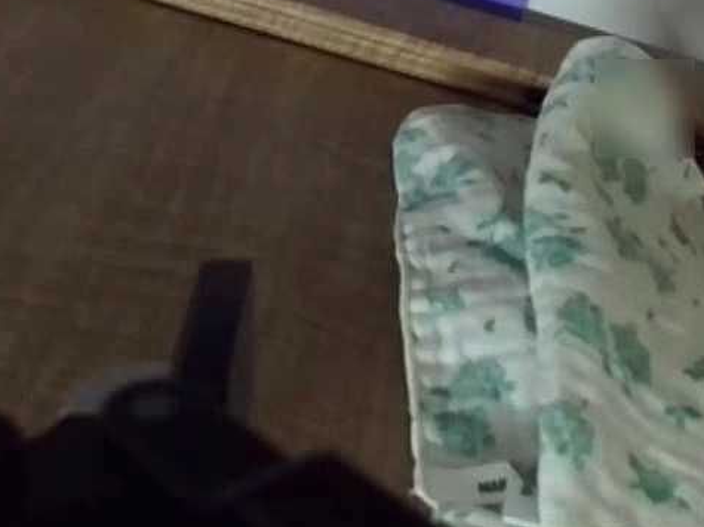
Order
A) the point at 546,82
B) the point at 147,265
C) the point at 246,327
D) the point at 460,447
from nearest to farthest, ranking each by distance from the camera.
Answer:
the point at 246,327 → the point at 460,447 → the point at 147,265 → the point at 546,82

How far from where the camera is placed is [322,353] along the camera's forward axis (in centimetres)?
27.0

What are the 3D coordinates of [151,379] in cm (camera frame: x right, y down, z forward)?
(-2.2, 1.2, 11.9)

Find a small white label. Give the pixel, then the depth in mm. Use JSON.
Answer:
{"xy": [472, 490], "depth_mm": 244}

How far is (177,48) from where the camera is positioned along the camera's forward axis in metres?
0.358

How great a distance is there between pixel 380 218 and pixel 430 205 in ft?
0.054

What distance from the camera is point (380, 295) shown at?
0.290 meters

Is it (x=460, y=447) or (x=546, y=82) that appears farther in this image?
(x=546, y=82)

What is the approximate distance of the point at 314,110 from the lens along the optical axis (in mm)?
350

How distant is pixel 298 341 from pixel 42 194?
0.263 feet

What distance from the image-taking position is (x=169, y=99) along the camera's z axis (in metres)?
0.335

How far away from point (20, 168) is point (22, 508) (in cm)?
19.9

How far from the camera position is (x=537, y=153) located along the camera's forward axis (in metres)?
0.296

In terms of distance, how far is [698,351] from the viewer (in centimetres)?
27.1

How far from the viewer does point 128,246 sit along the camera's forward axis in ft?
0.923

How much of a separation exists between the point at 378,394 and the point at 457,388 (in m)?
0.019

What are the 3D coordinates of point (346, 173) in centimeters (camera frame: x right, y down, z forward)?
(-0.2, -2.7, 32.8)

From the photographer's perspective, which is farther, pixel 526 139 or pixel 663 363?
pixel 526 139
